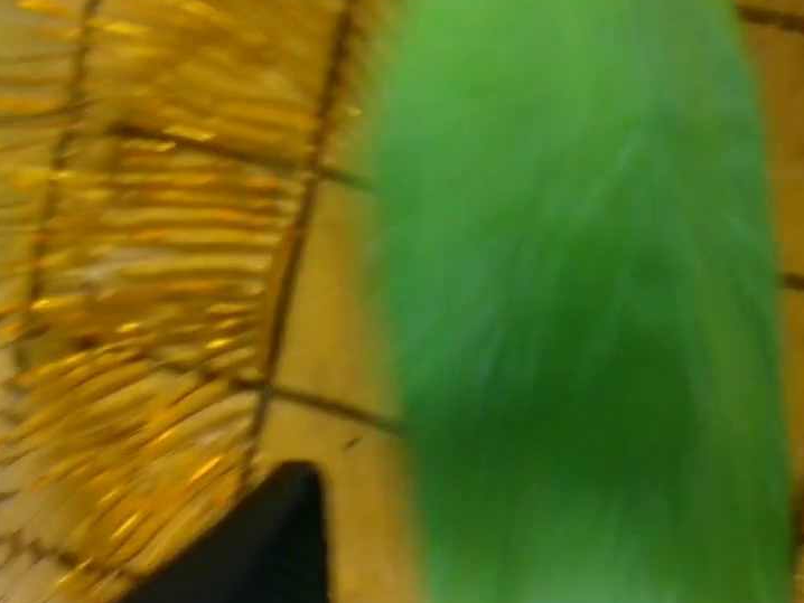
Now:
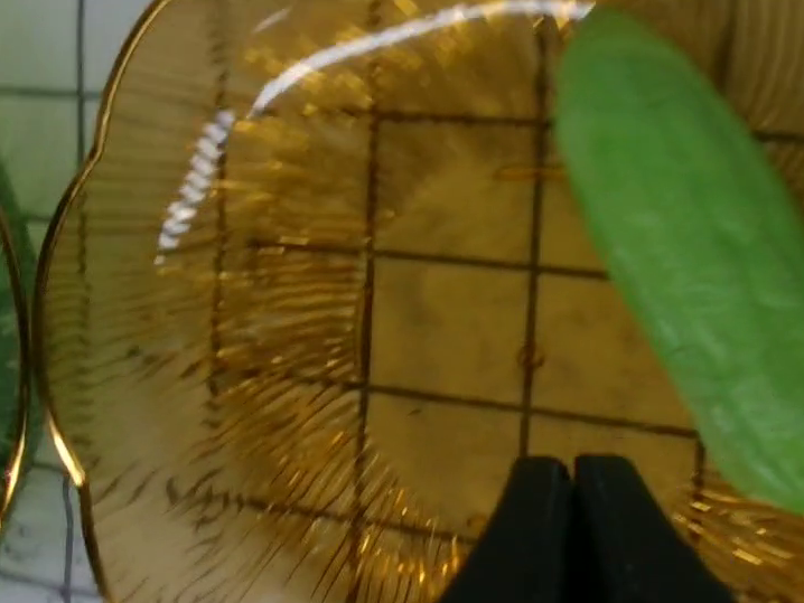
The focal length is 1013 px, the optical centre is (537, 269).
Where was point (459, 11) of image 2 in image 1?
out of view
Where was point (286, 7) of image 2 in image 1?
out of view
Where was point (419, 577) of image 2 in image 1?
out of view
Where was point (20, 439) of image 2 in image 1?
out of view
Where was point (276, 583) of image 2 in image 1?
out of view
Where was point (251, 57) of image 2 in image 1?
out of view
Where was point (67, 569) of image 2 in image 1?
out of view
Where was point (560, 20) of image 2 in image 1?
out of view
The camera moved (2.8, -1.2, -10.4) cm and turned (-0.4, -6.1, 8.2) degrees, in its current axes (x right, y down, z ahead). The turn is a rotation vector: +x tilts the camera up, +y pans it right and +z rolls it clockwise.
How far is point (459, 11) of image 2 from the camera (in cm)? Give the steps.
In image 1: out of view, so can't triangulate
Depth ≈ 25.9 cm
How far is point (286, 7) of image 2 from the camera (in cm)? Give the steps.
In image 1: out of view, so can't triangulate
Depth ≈ 25.7 cm
